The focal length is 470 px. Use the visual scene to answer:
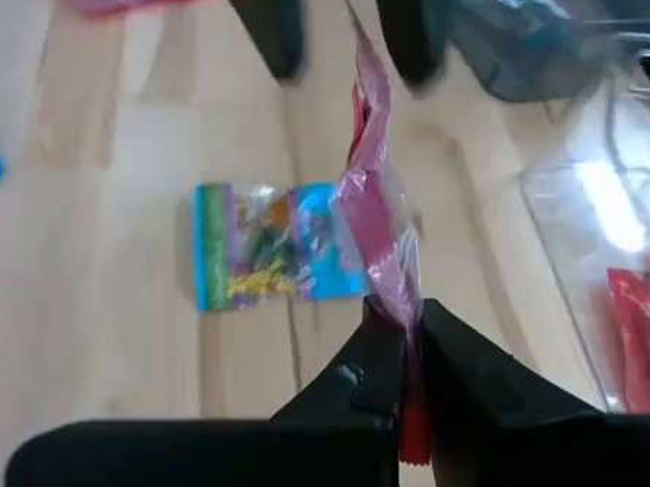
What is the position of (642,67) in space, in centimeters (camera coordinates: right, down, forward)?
(30.5, -17.0, 42.6)

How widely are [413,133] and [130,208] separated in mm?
185

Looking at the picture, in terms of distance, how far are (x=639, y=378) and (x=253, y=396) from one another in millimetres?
215

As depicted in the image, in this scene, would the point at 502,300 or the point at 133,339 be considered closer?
the point at 133,339

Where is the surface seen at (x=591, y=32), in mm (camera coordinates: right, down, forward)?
(178, -141, 299)

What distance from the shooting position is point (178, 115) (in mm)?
293

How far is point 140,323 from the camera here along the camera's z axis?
0.230 m

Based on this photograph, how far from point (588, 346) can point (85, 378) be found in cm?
26.5

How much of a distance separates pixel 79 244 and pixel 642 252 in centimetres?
34.9

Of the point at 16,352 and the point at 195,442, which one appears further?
the point at 16,352

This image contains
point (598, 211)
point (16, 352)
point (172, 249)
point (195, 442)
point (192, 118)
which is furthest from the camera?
point (598, 211)

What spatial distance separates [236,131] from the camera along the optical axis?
29.5 centimetres

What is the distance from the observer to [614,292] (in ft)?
0.910

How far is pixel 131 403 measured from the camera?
0.213 metres

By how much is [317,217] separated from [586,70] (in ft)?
0.805

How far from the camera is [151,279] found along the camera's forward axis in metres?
0.241

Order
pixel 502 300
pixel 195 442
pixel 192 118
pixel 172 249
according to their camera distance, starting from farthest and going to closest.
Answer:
pixel 192 118
pixel 502 300
pixel 172 249
pixel 195 442

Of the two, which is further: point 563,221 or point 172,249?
point 563,221

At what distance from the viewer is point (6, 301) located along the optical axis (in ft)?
0.736

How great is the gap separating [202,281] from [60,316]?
6.3cm

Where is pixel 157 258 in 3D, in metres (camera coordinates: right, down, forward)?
(-0.083, 0.007, 0.247)

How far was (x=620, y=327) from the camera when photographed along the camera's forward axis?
0.271 m

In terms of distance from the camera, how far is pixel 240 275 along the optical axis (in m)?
0.246
